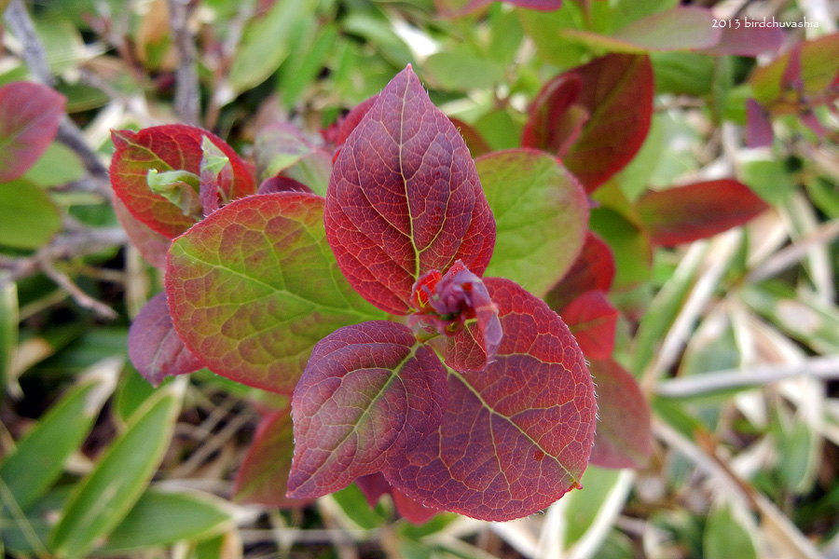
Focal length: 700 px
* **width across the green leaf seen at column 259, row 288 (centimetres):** 3.6
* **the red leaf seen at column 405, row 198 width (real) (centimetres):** 2.8
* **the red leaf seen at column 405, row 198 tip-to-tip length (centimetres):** 4.2
